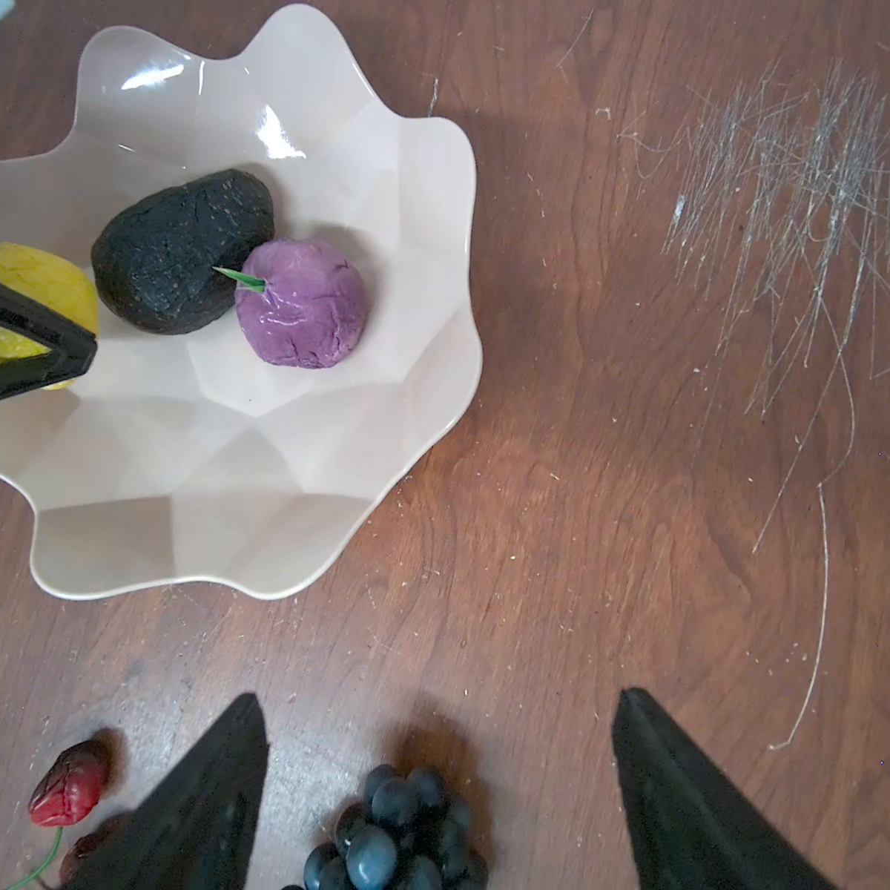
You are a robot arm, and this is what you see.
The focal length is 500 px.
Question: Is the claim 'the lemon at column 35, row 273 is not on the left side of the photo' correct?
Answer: no

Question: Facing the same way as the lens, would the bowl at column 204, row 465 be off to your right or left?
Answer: left

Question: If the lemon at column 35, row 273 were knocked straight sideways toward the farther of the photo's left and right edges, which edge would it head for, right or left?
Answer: right

